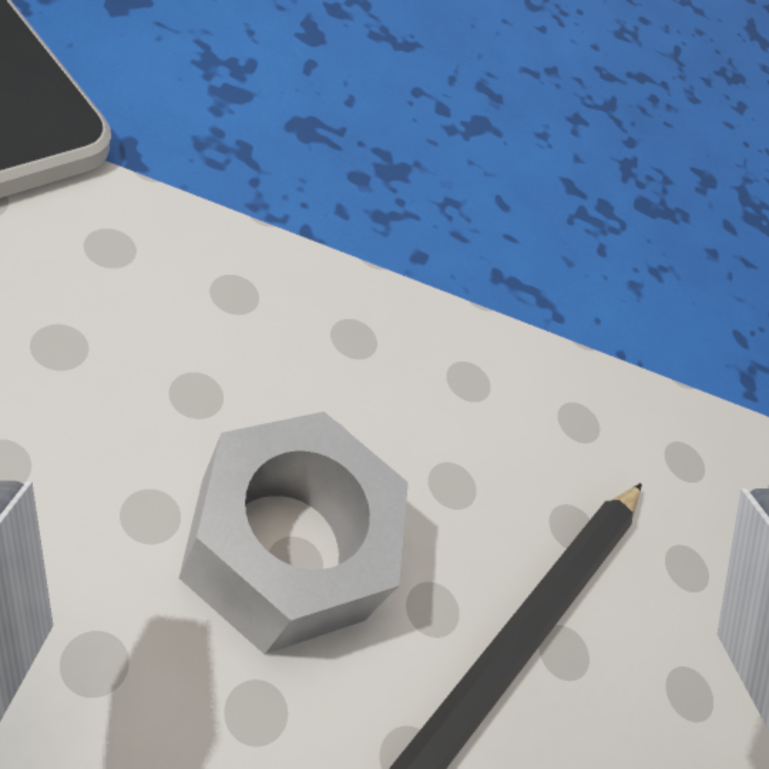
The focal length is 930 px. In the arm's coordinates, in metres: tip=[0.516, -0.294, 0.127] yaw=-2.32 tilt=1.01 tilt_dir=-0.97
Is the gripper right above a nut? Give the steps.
Nut: at (321, 483)
Spot straight below the gripper: (279, 677)
Gap right in the picture ≈ 0.003 m
Gap up in the picture ≈ 0.037 m
Picture right, in the arm's axes = (cos(yaw), sin(yaw)) = (cos(-2.32), sin(-2.32)) = (-0.681, -0.732)
Picture up, in the arm's axes = (-sin(yaw), cos(yaw)) = (0.732, -0.681)
Move = gap right · picture right + gap up · picture up = 0.003 · (-0.681, -0.732) + 0.037 · (0.732, -0.681) = (0.025, -0.027) m
Goal = tip + move = (0.516, -0.294) + (0.025, -0.027) = (0.541, -0.321) m
Distance to move = √(0.025² + (-0.027)²) = 0.037 m
Lined up (within 0.02 m)? 0.037 ≥ 0.02, so no
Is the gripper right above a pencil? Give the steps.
Pencil: at (519, 638)
Spot straight below the gripper: (279, 677)
Gap right in the picture ≈ 0.048 m
Gap up in the picture ≈ 0.012 m
Picture right, in the arm's axes = (cos(yaw), sin(yaw)) = (cos(-2.32), sin(-2.32)) = (-0.681, -0.732)
Picture up, in the arm's axes = (-sin(yaw), cos(yaw)) = (0.732, -0.681)
Move = gap right · picture right + gap up · picture up = 0.048 · (-0.681, -0.732) + 0.012 · (0.732, -0.681) = (-0.024, -0.043) m
Goal = tip + move = (0.516, -0.294) + (-0.024, -0.043) = (0.492, -0.337) m
Distance to move = √((-0.024)² + (-0.043)²) = 0.049 m
Lined up (within 0.02 m)? 0.049 ≥ 0.02, so no
